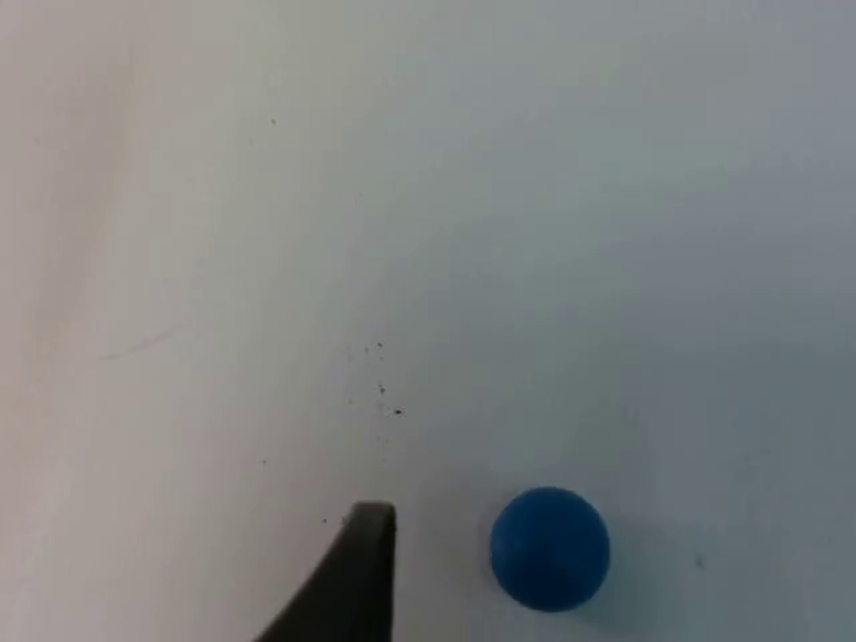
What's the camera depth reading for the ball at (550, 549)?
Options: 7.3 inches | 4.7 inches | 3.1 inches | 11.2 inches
11.2 inches

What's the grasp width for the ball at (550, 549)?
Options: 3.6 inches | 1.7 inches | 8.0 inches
1.7 inches

